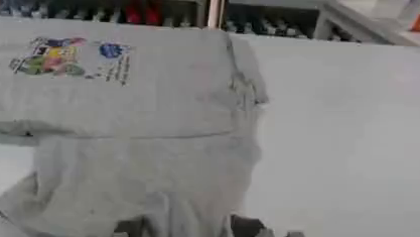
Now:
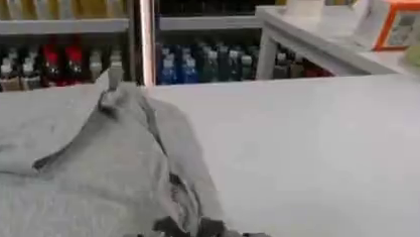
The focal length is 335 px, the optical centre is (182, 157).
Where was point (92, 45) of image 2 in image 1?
[167, 13]
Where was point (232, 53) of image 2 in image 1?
[290, 31]
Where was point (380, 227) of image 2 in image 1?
[358, 110]
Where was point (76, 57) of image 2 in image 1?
[152, 20]
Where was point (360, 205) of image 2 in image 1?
[350, 101]
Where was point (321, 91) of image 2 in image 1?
[349, 47]
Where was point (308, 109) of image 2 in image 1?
[335, 55]
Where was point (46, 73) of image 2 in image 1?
hidden
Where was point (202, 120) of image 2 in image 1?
[260, 51]
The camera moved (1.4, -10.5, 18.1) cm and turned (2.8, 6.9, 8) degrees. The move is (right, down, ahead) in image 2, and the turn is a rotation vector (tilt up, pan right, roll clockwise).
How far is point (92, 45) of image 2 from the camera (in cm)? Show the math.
Match in image 1: (167, 13)
Lens distortion: small
Without the rotation = (167, 13) rotated by (-2.8, -6.9, -8) degrees = (108, 36)
Parallax in x = 108 − 92 = 16 px
Pixels from centre = 108 − 182 = -74 px
Depth = (focal length × move right − pixels from centre × move ahead) ÷ parallax = (335 × 1.4 − (-74) × 18.1) ÷ 16 = (469 − (-1339.4)) ÷ 16 = 1808.4 ÷ 16 = 113.0 cm
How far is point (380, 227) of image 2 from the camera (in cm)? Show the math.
Match in image 1: (358, 110)
Lens distortion: small
Without the rotation = (358, 110) rotated by (-2.8, -6.9, -8) degrees = (302, 109)
Parallax in y = 109 − 227 = -118 px
Pixels from centre = 109 − 157 = -48 px
Depth = (focal length × move down − pixels from centre × move ahead) ÷ parallax = (335 × (-10.5) − (-48) × 18.1) ÷ (-118) = (-3517.5 − (-868.8)) ÷ (-118) = -2648.7 ÷ (-118) = 22.4 cm
